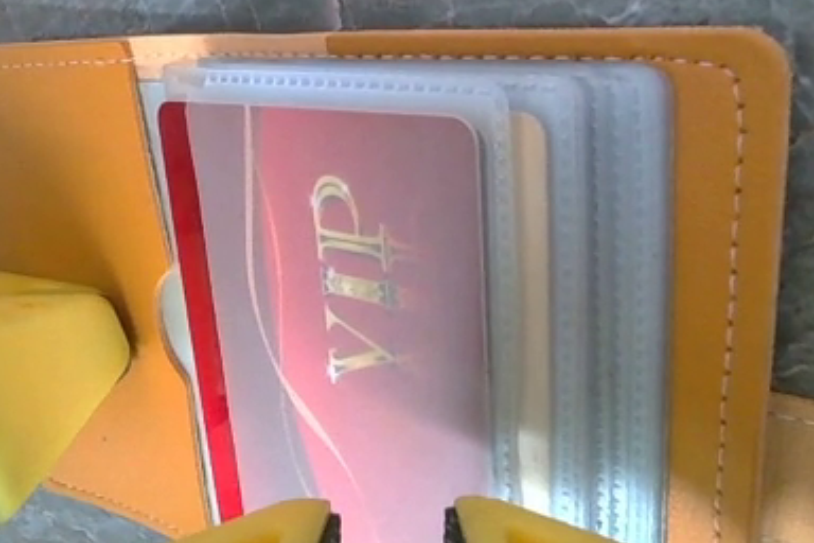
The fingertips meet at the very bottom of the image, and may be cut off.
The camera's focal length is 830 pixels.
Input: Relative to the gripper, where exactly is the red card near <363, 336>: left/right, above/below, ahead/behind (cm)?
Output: left 0.4 centimeters, up 1.1 centimeters and forward 2.4 centimeters
